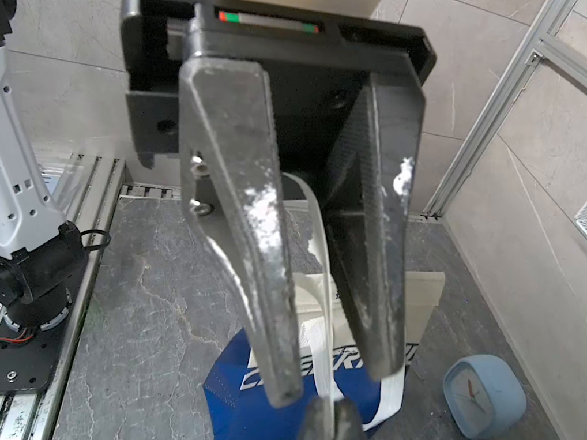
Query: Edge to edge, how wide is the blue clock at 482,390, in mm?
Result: Roughly 106 mm
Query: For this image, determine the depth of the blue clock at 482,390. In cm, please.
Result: Roughly 53.4 cm
